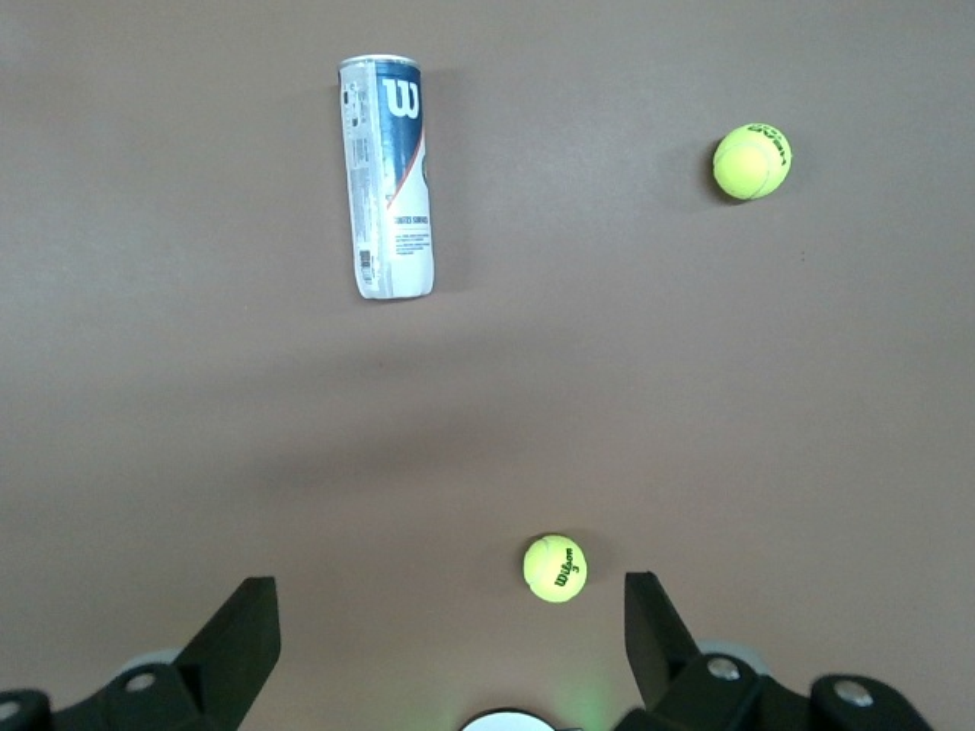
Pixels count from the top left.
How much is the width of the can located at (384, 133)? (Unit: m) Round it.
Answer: 0.07 metres.
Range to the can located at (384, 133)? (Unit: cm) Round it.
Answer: 52 centimetres.
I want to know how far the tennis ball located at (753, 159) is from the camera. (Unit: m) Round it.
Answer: 0.53 metres.
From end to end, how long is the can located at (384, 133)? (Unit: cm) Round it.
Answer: 21 centimetres.
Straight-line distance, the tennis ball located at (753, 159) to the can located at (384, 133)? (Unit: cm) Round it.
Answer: 33 centimetres.
